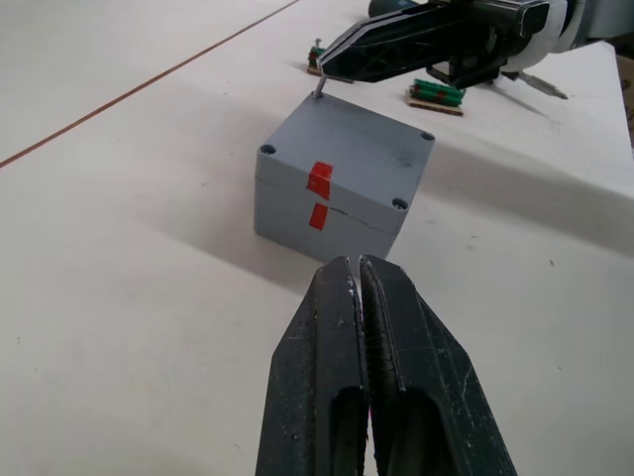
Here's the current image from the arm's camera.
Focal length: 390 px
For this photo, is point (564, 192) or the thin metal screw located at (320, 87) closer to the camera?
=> the thin metal screw located at (320, 87)
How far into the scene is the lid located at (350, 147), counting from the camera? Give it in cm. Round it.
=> 20 centimetres
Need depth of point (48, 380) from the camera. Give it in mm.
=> 152 millimetres
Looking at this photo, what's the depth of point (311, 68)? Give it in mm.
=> 344 millimetres
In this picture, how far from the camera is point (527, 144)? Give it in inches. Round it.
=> 13 inches
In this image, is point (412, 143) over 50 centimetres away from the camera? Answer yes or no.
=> no
